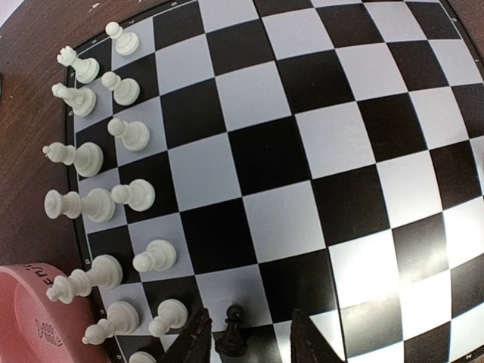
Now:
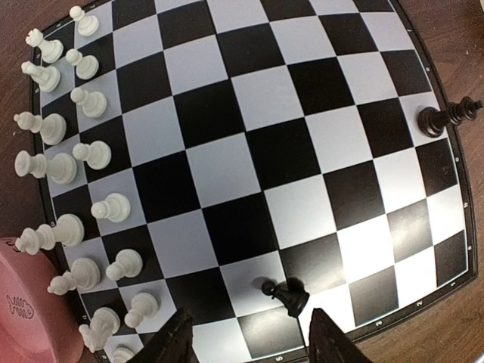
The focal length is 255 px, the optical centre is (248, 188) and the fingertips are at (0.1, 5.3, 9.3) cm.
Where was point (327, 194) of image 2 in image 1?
[394, 250]
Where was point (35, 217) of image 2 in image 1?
[69, 247]
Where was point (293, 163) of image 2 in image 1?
[362, 217]
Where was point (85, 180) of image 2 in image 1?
[125, 220]
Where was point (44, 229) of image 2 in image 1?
[78, 275]
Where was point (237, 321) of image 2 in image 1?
out of view
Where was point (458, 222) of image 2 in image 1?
out of view
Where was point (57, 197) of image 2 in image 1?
[92, 234]
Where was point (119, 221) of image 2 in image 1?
[163, 270]
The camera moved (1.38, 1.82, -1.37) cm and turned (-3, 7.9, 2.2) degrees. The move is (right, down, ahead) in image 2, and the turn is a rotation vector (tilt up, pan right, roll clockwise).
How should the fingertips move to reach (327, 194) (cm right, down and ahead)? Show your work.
In image 1: (394, 250)
Lens distortion: too large to triangulate
Depth by eye ~ 12.9 cm
Right of the camera = (x - centre x) * depth / focal length = (327 - 248) * 12.9 / 255 = 4.0 cm
Down from the camera = (y - centre y) * depth / focal length = (194 - 188) * 12.9 / 255 = 0.3 cm
From the fingertips = (right, down, depth) - fingertips = (4.0, 0.3, 12.9) - (0.1, 5.3, 9.3) = (3.9, -5.0, 3.6) cm
Between the fingers? no
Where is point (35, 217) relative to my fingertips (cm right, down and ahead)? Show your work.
In image 1: (69, 247)
Lens distortion: too large to triangulate
Depth by eye ~ 14.3 cm
Right of the camera ~ -15.8 cm
Down from the camera ~ 2.1 cm
From the fingertips = (right, down, depth) - fingertips = (-15.8, 2.1, 14.3) - (0.1, 5.3, 9.3) = (-15.9, -3.2, 5.0) cm
Between the fingers? no
